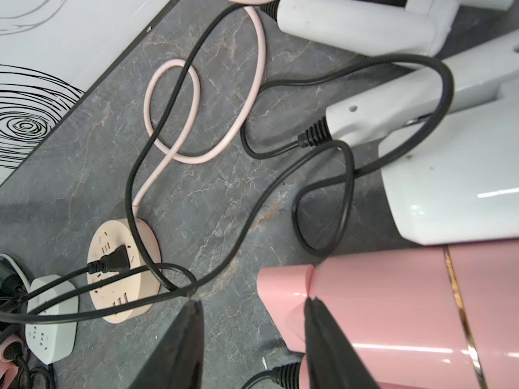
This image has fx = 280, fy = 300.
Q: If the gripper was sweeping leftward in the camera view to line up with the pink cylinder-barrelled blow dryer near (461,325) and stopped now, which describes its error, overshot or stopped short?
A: overshot
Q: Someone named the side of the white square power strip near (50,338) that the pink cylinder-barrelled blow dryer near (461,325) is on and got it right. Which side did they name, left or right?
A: right
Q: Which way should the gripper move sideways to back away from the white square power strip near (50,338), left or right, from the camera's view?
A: right
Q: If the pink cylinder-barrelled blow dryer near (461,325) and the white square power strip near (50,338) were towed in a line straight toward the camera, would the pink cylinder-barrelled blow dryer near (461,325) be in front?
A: yes
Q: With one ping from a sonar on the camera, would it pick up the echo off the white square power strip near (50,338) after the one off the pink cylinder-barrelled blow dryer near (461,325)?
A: yes
